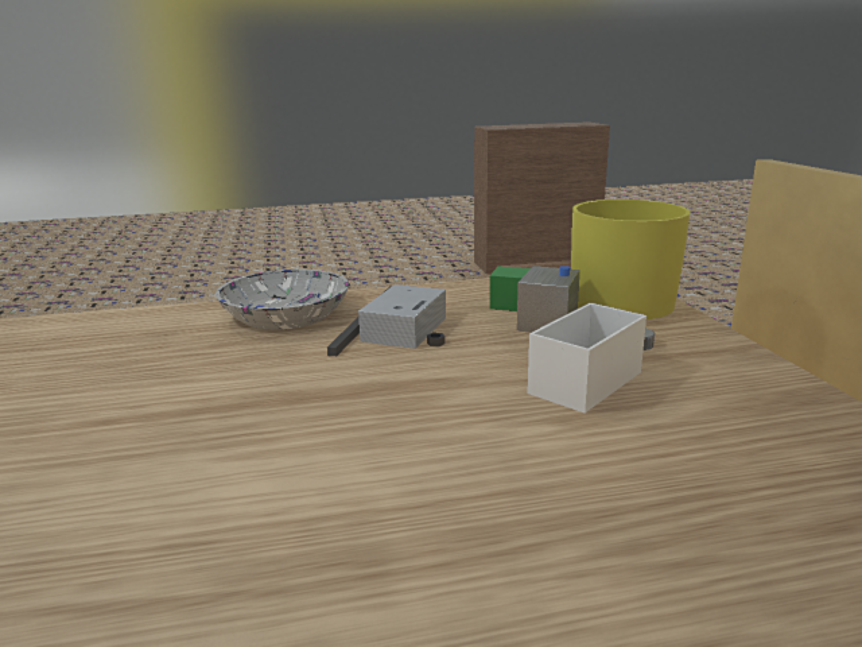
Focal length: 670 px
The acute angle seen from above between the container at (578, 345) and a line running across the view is 48 deg.
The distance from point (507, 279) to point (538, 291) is 7.3 cm.
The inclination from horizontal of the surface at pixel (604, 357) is 90 deg.
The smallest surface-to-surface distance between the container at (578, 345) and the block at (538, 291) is 5.2 cm.
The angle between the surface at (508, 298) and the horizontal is 90 deg.
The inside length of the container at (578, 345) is 9.2 cm.
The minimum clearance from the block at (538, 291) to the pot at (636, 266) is 1.3 cm.
